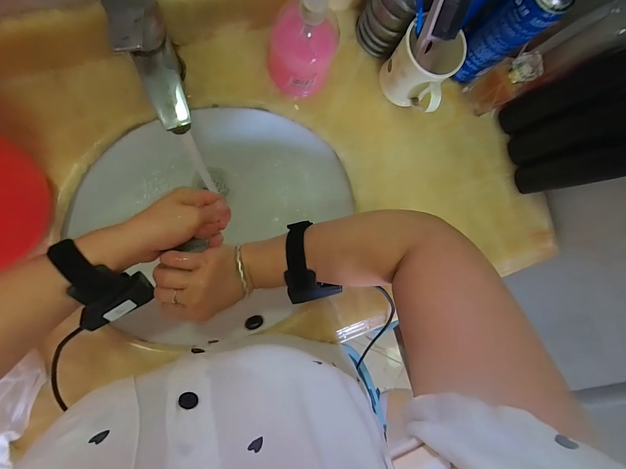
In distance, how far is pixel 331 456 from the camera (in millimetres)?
170

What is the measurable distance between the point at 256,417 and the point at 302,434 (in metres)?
0.03

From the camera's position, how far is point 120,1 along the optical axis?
12.03 inches

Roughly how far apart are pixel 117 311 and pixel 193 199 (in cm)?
13.9

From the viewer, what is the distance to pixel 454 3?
13.37 inches

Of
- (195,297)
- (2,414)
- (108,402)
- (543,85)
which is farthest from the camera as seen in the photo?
(543,85)

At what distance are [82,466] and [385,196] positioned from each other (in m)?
0.43

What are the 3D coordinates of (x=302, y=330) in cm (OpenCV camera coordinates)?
(-1.5, 13.7, 43.7)

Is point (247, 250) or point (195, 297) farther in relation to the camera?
point (247, 250)

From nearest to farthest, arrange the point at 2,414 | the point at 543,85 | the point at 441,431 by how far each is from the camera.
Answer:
the point at 441,431, the point at 2,414, the point at 543,85

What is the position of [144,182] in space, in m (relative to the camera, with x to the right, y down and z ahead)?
(-0.272, -0.085, 0.494)

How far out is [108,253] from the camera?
10.97 inches

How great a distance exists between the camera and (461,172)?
49.4cm

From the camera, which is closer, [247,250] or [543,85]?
[247,250]

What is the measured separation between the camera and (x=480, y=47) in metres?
0.42

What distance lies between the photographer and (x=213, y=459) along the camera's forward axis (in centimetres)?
17.4

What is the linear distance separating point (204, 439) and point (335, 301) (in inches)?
11.36

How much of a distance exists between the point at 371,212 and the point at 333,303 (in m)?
0.19

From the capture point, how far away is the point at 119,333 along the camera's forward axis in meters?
0.40

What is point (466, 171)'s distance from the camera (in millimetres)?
494

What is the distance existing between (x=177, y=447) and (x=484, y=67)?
0.55 meters

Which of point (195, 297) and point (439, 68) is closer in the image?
point (195, 297)

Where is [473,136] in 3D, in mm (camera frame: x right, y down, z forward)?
(256, -157, 486)
